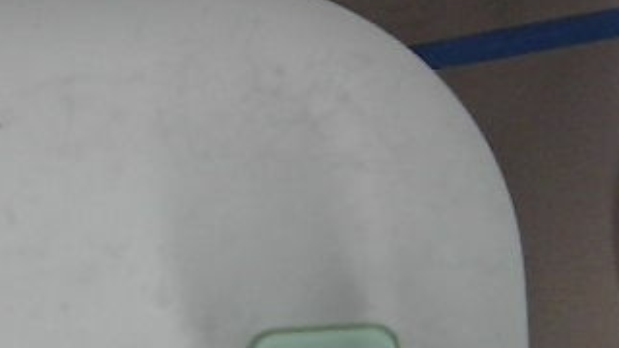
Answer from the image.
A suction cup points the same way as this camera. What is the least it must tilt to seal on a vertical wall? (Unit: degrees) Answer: About 84 degrees
